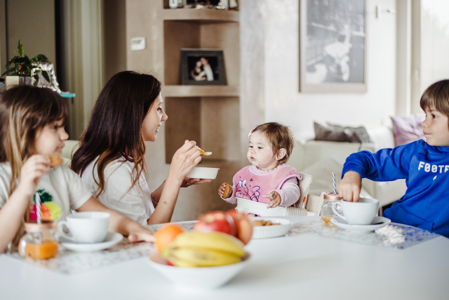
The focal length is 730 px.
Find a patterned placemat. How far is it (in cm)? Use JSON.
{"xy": [98, 258], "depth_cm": 183.4}
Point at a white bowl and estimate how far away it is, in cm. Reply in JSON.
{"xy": [197, 273], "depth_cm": 155.9}
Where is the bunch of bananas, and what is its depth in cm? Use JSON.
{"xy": [204, 249], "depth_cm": 154.7}
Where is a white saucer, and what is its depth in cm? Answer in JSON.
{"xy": [94, 246], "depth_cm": 186.3}
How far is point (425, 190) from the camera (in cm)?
266.3
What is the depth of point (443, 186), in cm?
263.1
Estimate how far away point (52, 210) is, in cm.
198.9
